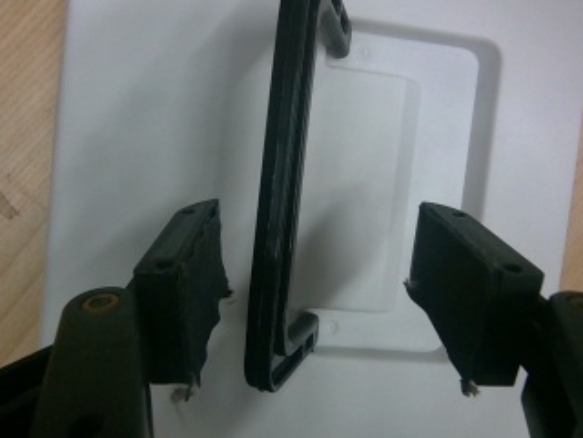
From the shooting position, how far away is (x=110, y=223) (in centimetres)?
12.9

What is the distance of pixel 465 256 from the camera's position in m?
0.08

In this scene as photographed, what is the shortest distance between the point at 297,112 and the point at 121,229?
75mm

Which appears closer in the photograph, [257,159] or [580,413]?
[580,413]

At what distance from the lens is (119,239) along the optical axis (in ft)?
0.41

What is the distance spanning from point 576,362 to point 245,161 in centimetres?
10.7

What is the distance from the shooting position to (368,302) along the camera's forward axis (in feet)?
0.46

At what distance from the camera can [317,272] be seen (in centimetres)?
13.8

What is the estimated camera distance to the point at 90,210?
0.14m

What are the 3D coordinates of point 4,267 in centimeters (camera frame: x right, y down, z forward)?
(-11.0, 1.8, 14.8)

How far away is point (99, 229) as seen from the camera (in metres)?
0.13

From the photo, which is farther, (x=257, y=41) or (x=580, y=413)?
(x=257, y=41)

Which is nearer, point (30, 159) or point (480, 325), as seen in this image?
point (480, 325)

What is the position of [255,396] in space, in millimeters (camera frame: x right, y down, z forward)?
(-13, 63, 139)

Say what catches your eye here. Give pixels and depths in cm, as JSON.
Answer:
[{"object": "handle", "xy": [283, 183], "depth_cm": 8.9}, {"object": "lid", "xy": [152, 110], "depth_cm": 13.5}]

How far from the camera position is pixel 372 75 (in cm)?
13.7

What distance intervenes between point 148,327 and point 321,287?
0.07 metres

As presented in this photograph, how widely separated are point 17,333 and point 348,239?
0.432 feet
